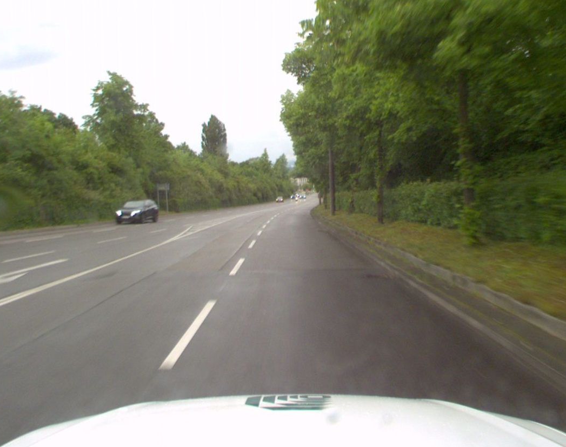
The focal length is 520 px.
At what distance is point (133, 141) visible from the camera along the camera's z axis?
5005cm

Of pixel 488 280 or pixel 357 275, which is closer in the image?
pixel 488 280

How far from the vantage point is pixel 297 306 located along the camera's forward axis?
7632 millimetres

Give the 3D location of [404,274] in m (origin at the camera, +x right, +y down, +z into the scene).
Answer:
(2.22, 0.92, 9.72)

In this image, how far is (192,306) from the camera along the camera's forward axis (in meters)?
7.75

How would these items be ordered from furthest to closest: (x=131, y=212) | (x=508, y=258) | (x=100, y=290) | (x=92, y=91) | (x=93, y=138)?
(x=92, y=91)
(x=93, y=138)
(x=131, y=212)
(x=100, y=290)
(x=508, y=258)

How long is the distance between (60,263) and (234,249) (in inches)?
205

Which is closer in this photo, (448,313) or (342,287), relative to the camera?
(448,313)

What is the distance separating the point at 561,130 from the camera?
16.4 metres

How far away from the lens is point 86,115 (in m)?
48.5

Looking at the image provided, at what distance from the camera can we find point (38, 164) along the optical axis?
1258 inches

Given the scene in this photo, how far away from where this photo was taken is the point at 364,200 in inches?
1005

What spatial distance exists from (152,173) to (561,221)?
168 ft

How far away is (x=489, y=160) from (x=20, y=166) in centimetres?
2493

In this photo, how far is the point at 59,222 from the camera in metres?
30.8

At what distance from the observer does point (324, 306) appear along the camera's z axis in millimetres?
7677

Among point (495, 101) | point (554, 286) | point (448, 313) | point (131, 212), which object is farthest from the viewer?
point (131, 212)

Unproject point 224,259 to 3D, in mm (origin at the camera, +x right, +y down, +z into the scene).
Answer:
(-1586, 942, 14287)

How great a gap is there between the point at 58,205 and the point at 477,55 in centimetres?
2893

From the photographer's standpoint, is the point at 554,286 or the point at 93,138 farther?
the point at 93,138

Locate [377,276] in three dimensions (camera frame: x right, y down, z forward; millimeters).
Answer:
(1873, 1025, 10577)

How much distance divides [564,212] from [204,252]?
1048 cm

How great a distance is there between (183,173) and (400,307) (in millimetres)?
58746
